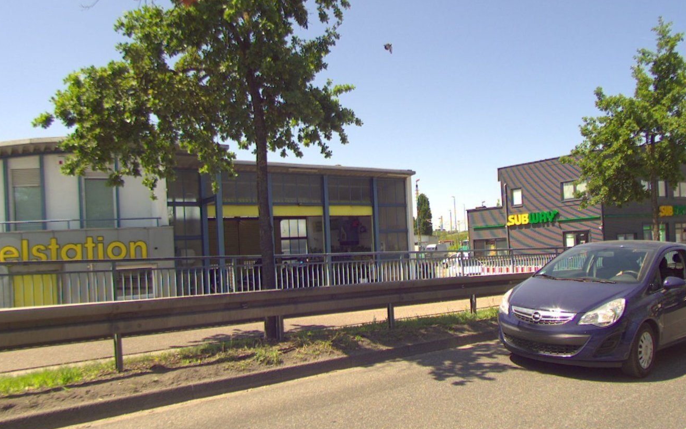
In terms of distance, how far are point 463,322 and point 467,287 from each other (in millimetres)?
720

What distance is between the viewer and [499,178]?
37891 millimetres

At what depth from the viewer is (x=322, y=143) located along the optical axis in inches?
359

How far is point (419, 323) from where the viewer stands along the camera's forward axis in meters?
8.05

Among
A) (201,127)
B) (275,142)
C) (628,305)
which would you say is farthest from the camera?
(275,142)

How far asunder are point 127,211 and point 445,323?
14257 mm

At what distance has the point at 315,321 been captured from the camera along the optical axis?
30.7ft

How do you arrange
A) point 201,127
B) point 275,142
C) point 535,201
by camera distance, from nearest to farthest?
point 201,127
point 275,142
point 535,201

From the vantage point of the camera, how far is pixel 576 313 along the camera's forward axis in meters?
5.62

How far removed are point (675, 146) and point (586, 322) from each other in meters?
12.5

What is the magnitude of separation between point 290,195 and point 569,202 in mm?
19163

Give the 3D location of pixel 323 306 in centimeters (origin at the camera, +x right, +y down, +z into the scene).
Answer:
(-25, 114, 658)

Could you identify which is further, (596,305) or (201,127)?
(201,127)

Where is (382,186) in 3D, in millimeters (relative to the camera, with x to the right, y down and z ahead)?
(2093, -1426, 27653)

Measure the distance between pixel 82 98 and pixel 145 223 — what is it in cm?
1353

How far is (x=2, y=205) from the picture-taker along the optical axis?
17.4m

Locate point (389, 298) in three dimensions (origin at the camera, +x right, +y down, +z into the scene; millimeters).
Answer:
(650, 1154, 7322)

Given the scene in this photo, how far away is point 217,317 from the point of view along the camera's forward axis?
5.61 m

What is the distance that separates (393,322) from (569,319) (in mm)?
3241

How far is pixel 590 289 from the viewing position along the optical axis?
19.5 ft

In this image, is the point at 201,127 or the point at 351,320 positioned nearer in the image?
the point at 201,127

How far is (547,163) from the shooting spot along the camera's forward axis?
34723mm

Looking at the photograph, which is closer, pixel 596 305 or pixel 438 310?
pixel 596 305
